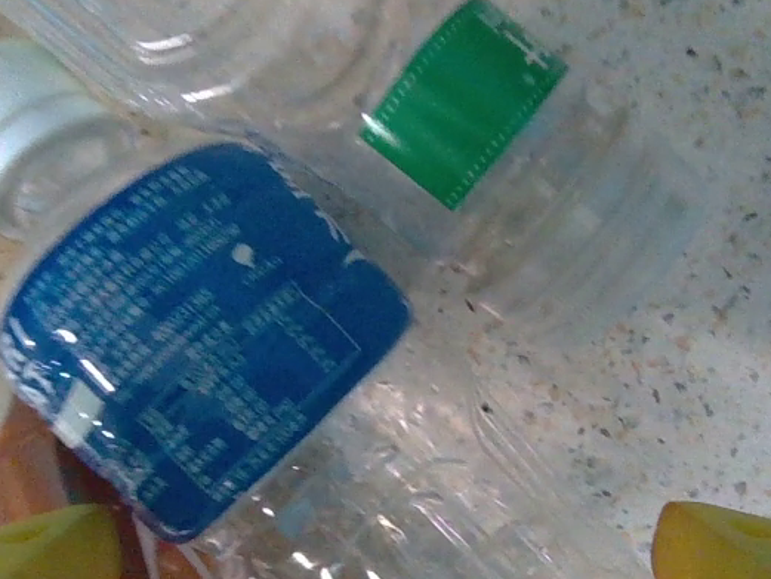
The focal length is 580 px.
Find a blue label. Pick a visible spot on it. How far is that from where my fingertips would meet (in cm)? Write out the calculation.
Where the fingertips would meet: pixel (383, 533), depth ≈ 9.3 cm
Blue label: pixel (193, 328), depth ≈ 8.3 cm
Forward = object depth − fingertip depth = 8.3 − 9.3 = -1.0 cm
Right of the fingertips ≈ -2.7 cm
Down from the fingertips ≈ -3.3 cm
Total distance = √(forward² + right² + down²) = √((-1.0)² + (-2.7)² + (-3.3)²) = 4.4 cm
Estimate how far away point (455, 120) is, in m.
0.083
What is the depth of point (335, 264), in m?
0.095
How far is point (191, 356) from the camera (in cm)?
8.3
